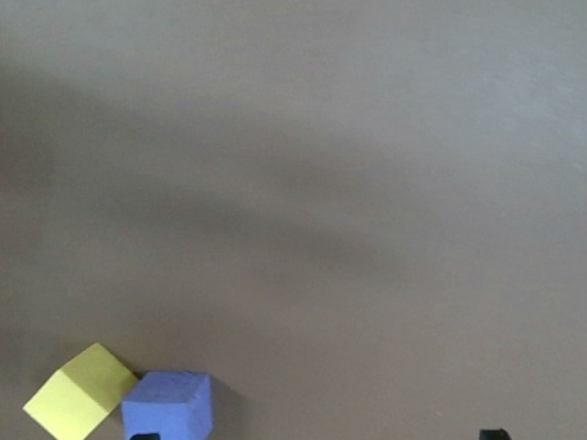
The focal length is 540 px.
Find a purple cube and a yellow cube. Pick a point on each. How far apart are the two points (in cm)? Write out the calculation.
Purple cube: at (170, 403), depth ≈ 47.7 cm
Yellow cube: at (91, 386), depth ≈ 48.3 cm
Difference in the image plane ≈ 7.5 cm
Depth difference = 48.3 - 47.7 = 0.6 cm
Total distance = √(difference in the image plane² + depth difference²) = √(7.5² + 0.6²) = 7.5 cm
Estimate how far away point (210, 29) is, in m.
0.45
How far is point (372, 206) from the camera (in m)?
0.47
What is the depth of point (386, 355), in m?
0.50
